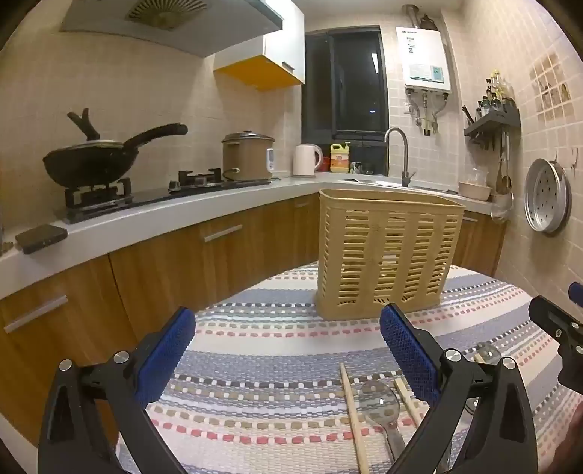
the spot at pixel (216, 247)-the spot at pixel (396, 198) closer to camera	the spot at pixel (396, 198)
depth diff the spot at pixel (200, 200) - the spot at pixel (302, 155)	-1.07m
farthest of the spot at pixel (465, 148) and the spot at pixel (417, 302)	the spot at pixel (465, 148)
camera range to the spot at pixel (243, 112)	1.37m
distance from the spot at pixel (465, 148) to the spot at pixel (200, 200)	1.55m
